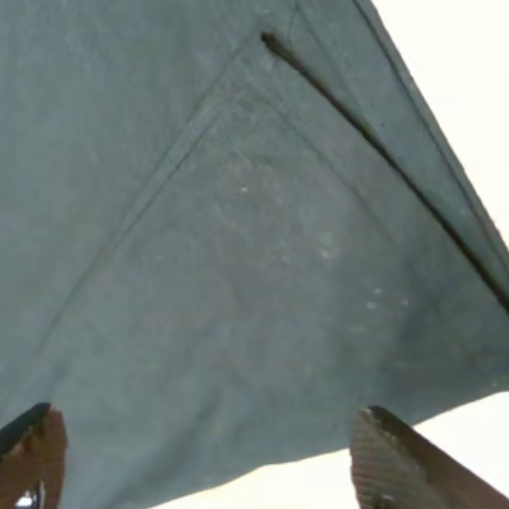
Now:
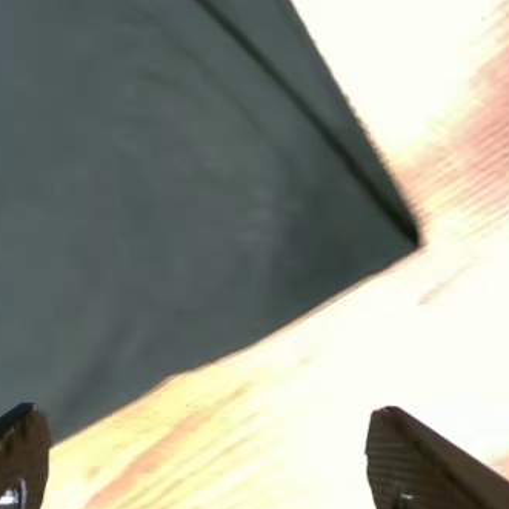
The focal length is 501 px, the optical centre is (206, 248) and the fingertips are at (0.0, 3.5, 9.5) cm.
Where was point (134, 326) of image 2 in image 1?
[226, 407]
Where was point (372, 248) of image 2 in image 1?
[500, 362]
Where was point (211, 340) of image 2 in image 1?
[307, 433]
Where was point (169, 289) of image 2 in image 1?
[266, 375]
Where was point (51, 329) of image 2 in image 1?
[141, 397]
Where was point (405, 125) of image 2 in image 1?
out of view
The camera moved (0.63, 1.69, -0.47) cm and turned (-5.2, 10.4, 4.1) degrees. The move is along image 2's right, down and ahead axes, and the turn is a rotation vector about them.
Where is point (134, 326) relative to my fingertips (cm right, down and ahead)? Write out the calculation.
In image 1: (226, 407)
Lens distortion: small
Without the rotation = (226, 407) rotated by (5.2, -10.4, -4.1) degrees = (145, 361)
Disparity in y = 361 - 326 = 35 px
Pixels from centre = 361 - 248 = 113 px
Depth = (focal length * move down - pixels from centre * move ahead) / disparity = (501 * 1.69 - 113 * (-0.47)) / 35 = (846.69 - (-53.11)) / 35 = 899.8 / 35 = 25.7 cm
Right of the camera = (x - centre x) * depth / focal length = (134 - 206) * 25.7 / 501 = -3.7 cm
Down from the camera = (y - centre y) * depth / focal length = (326 - 248) * 25.7 / 501 = 4.0 cm
Offset = (right, down, depth) - fingertips = (-3.7, 4.0, 25.7) - (0.0, 3.5, 9.5) = (-3.7, 0.5, 16.2) cm
Between the fingers? no
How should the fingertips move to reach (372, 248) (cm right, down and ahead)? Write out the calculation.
In image 1: (500, 362)
Lens distortion: small
Without the rotation = (500, 362) rotated by (5.2, -10.4, -4.1) degrees = (390, 291)
Disparity in y = 291 - 248 = 43 px
Pixels from centre = 291 - 248 = 43 px
Depth = (focal length * move down - pixels from centre * move ahead) / disparity = (501 * 1.69 - 43 * (-0.47)) / 43 = (846.69 - (-20.21)) / 43 = 866.9 / 43 = 20.2 cm
Right of the camera = (x - centre x) * depth / focal length = (372 - 206) * 20.2 / 501 = 6.7 cm
Down from the camera = (y - centre y) * depth / focal length = (248 - 248) * 20.2 / 501 = 0.0 cm
Offset = (right, down, depth) - fingertips = (6.7, 0.0, 20.2) - (0.0, 3.5, 9.5) = (6.7, -3.5, 10.7) cm
Between the fingers? no
